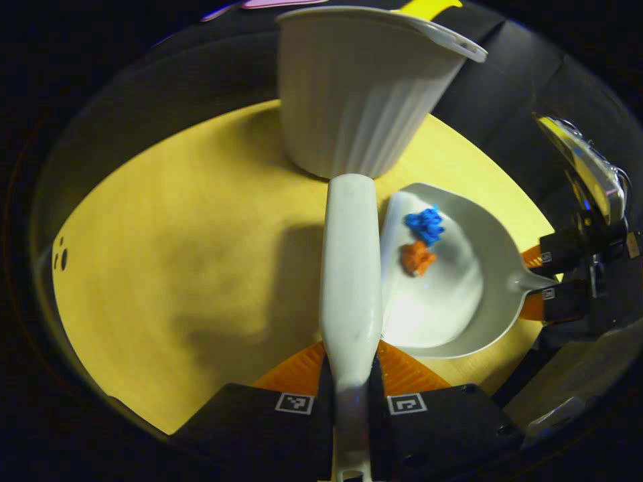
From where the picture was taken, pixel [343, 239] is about 12.8 centimetres away.
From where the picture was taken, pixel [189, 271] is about 21.5 centimetres away.
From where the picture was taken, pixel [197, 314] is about 19.4 centimetres away.
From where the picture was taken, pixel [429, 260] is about 20.6 centimetres away.
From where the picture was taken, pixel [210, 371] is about 16.8 centimetres away.
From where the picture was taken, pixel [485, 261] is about 20.9 centimetres away.
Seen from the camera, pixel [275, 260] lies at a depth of 22.5 centimetres.
